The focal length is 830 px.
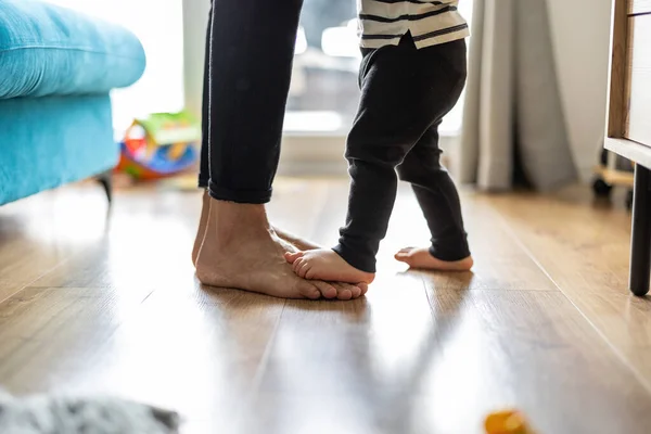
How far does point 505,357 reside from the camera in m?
0.96

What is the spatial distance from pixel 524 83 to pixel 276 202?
0.83m

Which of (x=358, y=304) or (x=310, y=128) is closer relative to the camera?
(x=358, y=304)

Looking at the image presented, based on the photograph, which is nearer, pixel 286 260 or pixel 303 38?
pixel 286 260

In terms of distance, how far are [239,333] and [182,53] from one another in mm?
1995

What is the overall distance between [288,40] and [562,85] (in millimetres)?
1751

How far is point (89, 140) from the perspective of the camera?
1.90 metres

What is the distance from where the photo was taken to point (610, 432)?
29.6 inches

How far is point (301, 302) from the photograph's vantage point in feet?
3.94

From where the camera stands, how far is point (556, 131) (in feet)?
8.04

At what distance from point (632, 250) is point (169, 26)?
2006 millimetres

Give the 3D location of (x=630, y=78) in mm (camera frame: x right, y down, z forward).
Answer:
(466, -211, 1263)

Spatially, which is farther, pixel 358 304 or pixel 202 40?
pixel 202 40

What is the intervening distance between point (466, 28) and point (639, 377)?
595 mm

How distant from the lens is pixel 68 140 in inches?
69.6

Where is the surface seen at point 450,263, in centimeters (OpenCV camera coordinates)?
(21, 8, 142)

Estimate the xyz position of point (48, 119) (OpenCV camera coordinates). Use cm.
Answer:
(-56, -20, 166)

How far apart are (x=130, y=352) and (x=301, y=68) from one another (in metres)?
2.13

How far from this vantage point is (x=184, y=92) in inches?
114

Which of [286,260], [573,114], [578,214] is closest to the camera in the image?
[286,260]

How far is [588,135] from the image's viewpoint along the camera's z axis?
8.92 ft

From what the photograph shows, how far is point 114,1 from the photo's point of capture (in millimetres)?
2797

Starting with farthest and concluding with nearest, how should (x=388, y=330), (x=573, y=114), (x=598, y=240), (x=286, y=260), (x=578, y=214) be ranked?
1. (x=573, y=114)
2. (x=578, y=214)
3. (x=598, y=240)
4. (x=286, y=260)
5. (x=388, y=330)
